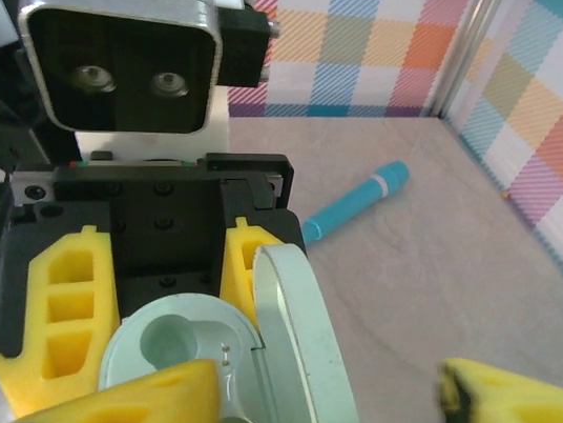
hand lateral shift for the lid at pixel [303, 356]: Left: 0.005 meters
